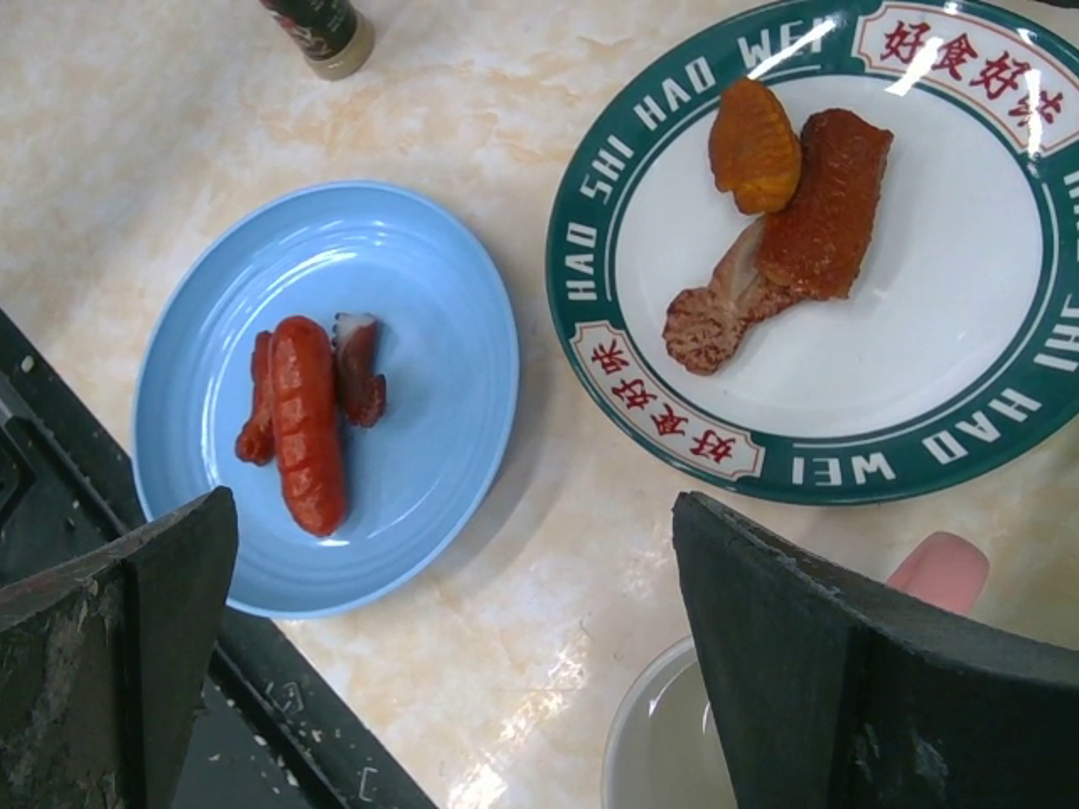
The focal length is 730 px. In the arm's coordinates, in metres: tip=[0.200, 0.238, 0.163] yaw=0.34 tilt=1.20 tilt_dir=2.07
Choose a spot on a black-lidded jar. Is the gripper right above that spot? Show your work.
Black-lidded jar: at (331, 32)
Where the gripper would land: (600, 571)
Error right in the image ≈ -0.118 m
Error up in the image ≈ 0.270 m
Image right, in the arm's axes = (cos(yaw), sin(yaw)) = (cos(0.34), sin(0.34)) = (0.943, 0.333)
Image up, in the arm's axes = (-sin(yaw), cos(yaw)) = (-0.333, 0.943)
Move = error right × image right + error up × image up = -0.118 × (0.943, 0.333) + 0.270 × (-0.333, 0.943) = (-0.201, 0.215) m
Goal = tip + move = (0.200, 0.238) + (-0.201, 0.215) = (-0.001, 0.453) m
Length of the move = √((-0.201)² + 0.215²) = 0.294 m
Lined up (within 0.02 m)? 0.294 ≥ 0.02, so no
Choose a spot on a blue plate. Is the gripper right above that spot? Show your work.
Blue plate: at (349, 248)
Where the gripper would land: (600, 571)
Error right in the image ≈ -0.111 m
Error up in the image ≈ 0.155 m
Image right, in the arm's axes = (cos(yaw), sin(yaw)) = (cos(0.34), sin(0.34)) = (0.943, 0.333)
Image up, in the arm's axes = (-sin(yaw), cos(yaw)) = (-0.333, 0.943)
Move = error right × image right + error up × image up = -0.111 × (0.943, 0.333) + 0.155 × (-0.333, 0.943) = (-0.156, 0.109) m
Goal = tip + move = (0.200, 0.238) + (-0.156, 0.109) = (0.044, 0.347) m
Length of the move = √((-0.156)² + 0.109²) = 0.190 m
Lined up (within 0.02 m)? 0.190 ≥ 0.02, so no
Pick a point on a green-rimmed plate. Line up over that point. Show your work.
Green-rimmed plate: at (891, 388)
Where the gripper would land: (600, 571)
Error right in the image ≈ 0.108 m
Error up in the image ≈ 0.059 m
Image right, in the arm's axes = (cos(yaw), sin(yaw)) = (cos(0.34), sin(0.34)) = (0.943, 0.333)
Image up, in the arm's axes = (-sin(yaw), cos(yaw)) = (-0.333, 0.943)
Move = error right × image right + error up × image up = 0.108 × (0.943, 0.333) + 0.059 × (-0.333, 0.943) = (0.082, 0.092) m
Goal = tip + move = (0.200, 0.238) + (0.082, 0.092) = (0.282, 0.330) m
Length of the move = √(0.082² + 0.092²) = 0.123 m
Already lined up (within 0.02 m)? 0.123 ≥ 0.02, so no
